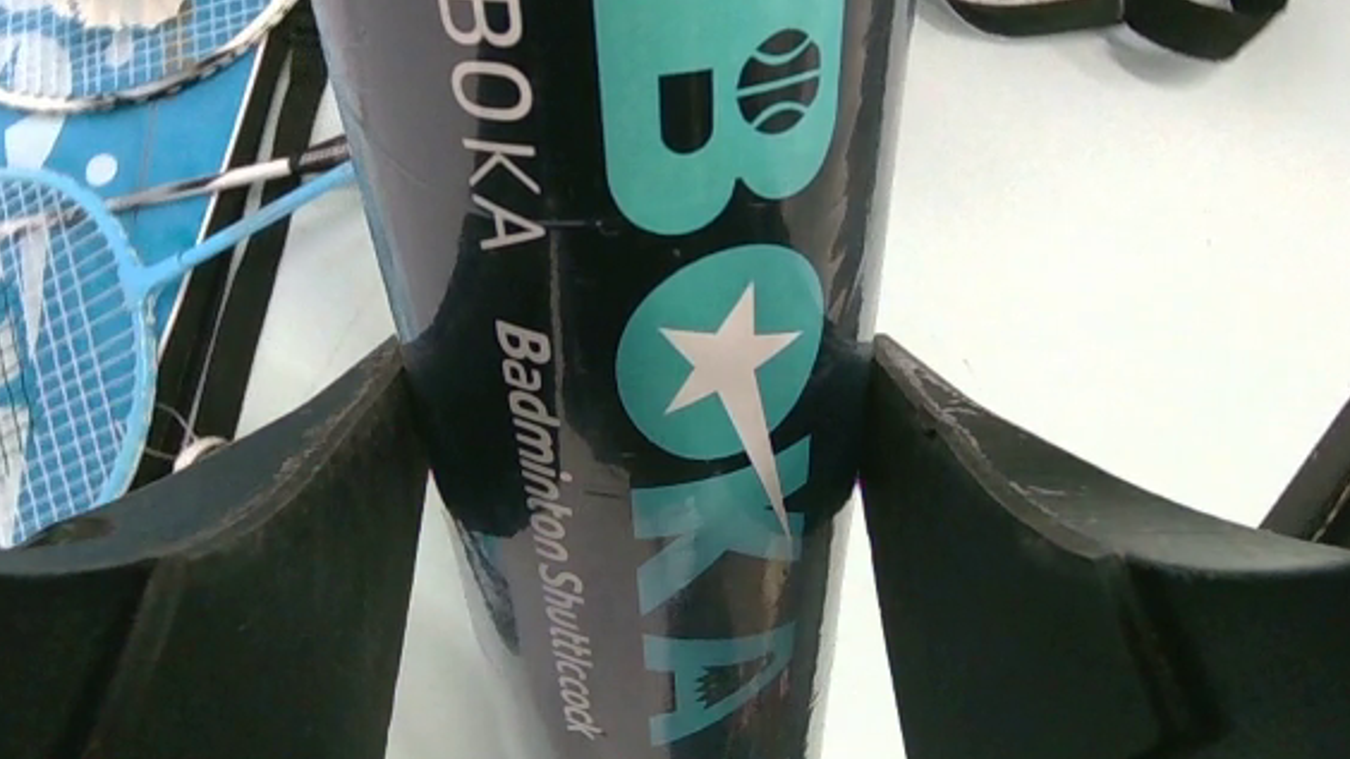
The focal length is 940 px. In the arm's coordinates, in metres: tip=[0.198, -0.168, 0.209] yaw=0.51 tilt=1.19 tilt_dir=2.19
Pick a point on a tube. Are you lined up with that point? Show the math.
Tube: pixel (657, 140)
Where the gripper would land if lowered vertically: (652, 352)
Offset right in the picture ~ 0.020 m
Offset up in the picture ~ 0.007 m
Picture right, in the arm's axes = (cos(yaw), sin(yaw)) = (cos(0.51), sin(0.51)) = (0.873, 0.488)
Picture up, in the arm's axes = (-sin(yaw), cos(yaw)) = (-0.488, 0.873)
Move = offset right * picture right + offset up * picture up = 0.020 * (0.873, 0.488) + 0.007 * (-0.488, 0.873) = (0.014, 0.016) m
Target = tip + move = (0.198, -0.168) + (0.014, 0.016) = (0.212, -0.152) m
Distance to move = sqrt(0.014**2 + 0.016**2) = 0.021 m
Lined up (within 0.02 m)? 0.021 >= 0.02, so no
